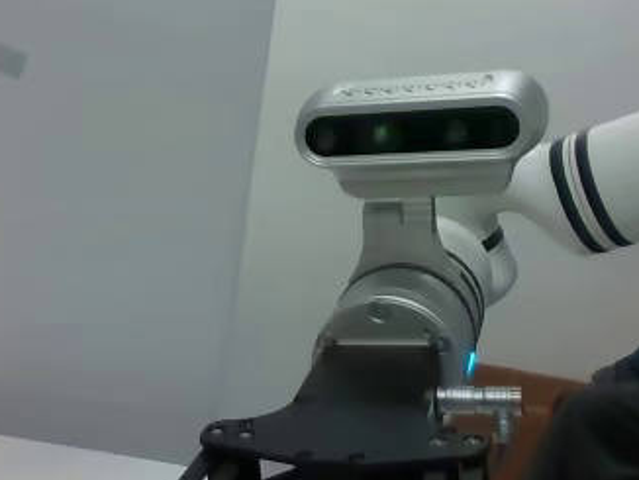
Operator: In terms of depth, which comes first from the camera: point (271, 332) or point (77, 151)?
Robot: point (77, 151)
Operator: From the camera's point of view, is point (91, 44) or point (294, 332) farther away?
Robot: point (294, 332)
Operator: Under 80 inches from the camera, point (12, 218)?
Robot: Yes.
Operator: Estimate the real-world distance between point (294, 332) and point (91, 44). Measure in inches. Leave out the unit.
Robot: 89
